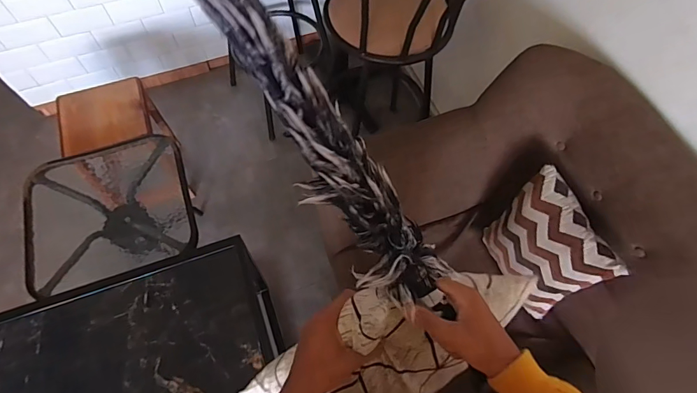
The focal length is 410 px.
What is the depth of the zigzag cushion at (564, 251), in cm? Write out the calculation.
Edge pixels: (544, 165), (624, 276)
Actual span ≈ 34.9 cm
Apparent span = √((624 - 544)² + (276 - 165)²) = 137 px
Depth = focal length × actual span / apparent span = 410 × 34.9 / 137 = 104.4 cm
